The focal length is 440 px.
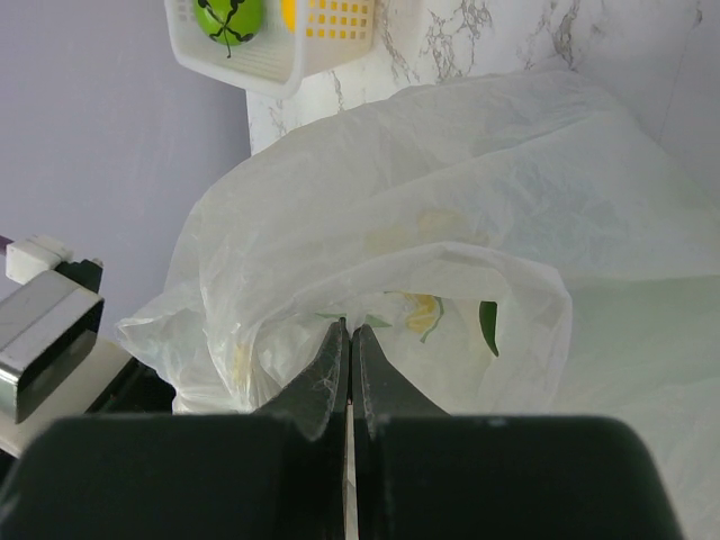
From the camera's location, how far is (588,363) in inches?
10.34

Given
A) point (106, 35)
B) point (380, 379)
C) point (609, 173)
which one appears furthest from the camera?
point (106, 35)

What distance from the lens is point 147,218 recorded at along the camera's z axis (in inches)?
28.06

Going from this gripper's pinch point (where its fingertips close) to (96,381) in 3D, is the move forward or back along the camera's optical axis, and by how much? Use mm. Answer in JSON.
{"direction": "forward", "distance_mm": 28}

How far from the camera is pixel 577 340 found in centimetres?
26.1

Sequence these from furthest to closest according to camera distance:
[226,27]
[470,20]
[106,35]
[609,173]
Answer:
[106,35] > [226,27] > [470,20] > [609,173]

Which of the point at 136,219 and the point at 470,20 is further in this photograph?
the point at 136,219

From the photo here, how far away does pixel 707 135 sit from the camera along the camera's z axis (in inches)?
9.26

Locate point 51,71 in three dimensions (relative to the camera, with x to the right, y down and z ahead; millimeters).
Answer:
(-405, -264, 574)

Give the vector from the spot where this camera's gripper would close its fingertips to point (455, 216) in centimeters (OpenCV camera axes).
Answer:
(4.2, -4.4, 3.5)

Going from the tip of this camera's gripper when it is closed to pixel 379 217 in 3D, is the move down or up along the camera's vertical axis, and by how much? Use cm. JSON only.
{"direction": "up", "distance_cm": 4.1}

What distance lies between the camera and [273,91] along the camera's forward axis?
15.29 inches

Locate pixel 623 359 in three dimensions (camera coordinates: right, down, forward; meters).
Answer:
(0.161, 0.054, 0.264)

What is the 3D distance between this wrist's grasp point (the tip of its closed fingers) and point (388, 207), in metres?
0.052

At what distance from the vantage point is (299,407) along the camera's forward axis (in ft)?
0.261

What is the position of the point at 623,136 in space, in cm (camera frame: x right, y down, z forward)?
(15.5, -7.8, 25.3)

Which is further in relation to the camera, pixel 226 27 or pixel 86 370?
pixel 226 27

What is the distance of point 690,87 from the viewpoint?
236 millimetres

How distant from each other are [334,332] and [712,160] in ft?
0.782

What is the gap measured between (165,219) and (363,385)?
28.50 inches

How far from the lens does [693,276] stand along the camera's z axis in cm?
24.5

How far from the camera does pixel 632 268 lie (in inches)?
9.13

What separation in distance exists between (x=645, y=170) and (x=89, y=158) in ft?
2.245

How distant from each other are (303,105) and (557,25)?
0.341 m

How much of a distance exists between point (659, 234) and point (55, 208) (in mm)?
722

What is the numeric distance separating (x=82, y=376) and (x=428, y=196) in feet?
0.515

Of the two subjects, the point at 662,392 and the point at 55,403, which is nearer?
the point at 55,403
